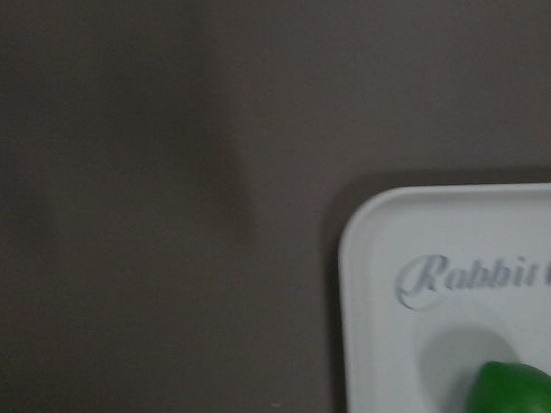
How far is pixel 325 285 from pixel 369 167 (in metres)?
0.066

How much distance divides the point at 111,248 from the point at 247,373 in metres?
0.097

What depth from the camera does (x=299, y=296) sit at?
275mm

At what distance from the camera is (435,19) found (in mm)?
256

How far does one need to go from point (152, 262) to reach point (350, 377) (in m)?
0.121

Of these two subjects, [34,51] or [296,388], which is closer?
[34,51]

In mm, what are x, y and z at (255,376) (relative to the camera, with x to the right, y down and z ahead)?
(-11, 91, 280)

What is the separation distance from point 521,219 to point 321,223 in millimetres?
106

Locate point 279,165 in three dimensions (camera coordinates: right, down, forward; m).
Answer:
(0.002, -0.021, 0.266)

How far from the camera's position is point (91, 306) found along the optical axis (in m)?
0.276

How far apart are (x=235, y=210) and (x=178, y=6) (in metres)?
0.105

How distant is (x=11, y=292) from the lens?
0.904 feet

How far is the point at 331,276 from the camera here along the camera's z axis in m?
0.274

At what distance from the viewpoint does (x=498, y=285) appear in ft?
0.895

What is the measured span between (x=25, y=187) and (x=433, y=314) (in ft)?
0.722

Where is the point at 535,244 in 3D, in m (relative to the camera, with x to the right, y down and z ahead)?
(0.138, 0.020, 0.270)

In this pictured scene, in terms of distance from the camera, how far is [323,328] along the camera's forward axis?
0.909ft

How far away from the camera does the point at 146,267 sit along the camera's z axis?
0.274 metres

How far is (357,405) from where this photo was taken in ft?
0.919

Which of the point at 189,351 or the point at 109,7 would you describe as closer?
the point at 109,7
